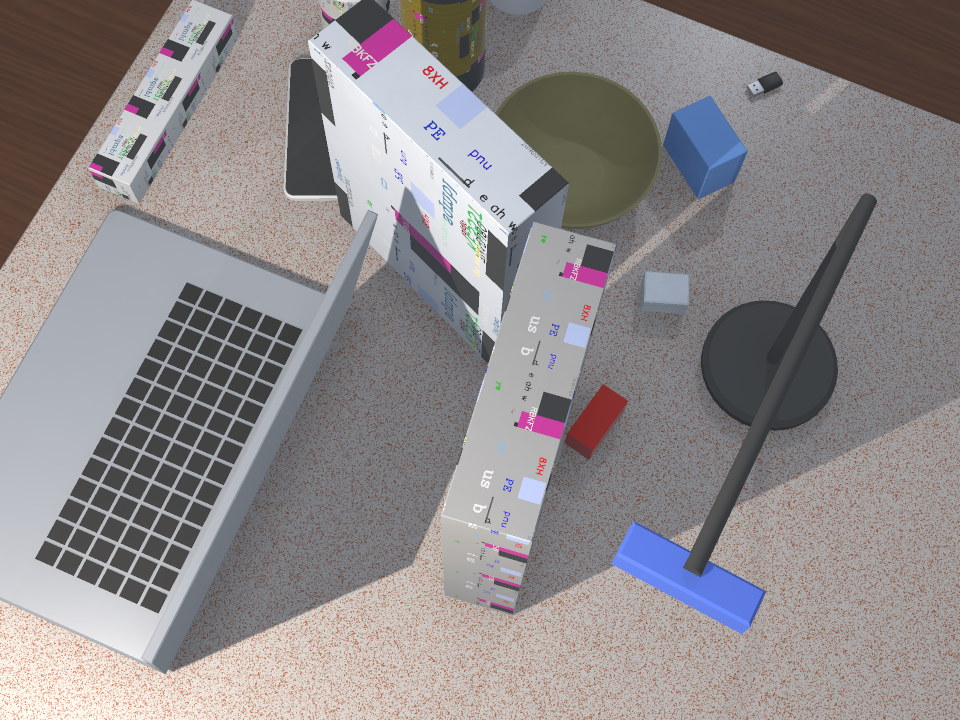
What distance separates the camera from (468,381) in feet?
3.628

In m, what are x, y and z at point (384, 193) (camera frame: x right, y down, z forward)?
(-0.075, -0.130, 1.006)

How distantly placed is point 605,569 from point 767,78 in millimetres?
489

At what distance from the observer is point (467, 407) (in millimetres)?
1098

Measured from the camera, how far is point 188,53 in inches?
46.00

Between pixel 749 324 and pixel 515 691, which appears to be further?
pixel 749 324

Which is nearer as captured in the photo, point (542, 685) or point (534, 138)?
point (542, 685)

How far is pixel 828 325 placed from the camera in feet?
3.706

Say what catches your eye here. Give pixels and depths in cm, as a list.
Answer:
- block (665, 292): 111.2 cm
- box (521, 416): 79.7 cm

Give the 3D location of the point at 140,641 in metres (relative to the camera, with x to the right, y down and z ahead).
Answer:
(-0.267, 0.222, 1.015)

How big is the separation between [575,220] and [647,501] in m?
0.258

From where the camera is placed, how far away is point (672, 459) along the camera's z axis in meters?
1.086

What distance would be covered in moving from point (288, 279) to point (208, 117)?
0.187m

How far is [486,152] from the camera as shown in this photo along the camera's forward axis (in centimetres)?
87.1

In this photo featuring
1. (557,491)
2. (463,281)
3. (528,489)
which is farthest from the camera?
(557,491)

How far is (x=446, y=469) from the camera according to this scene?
1079 millimetres

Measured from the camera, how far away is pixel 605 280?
0.829 meters

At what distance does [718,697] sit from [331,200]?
1.774ft
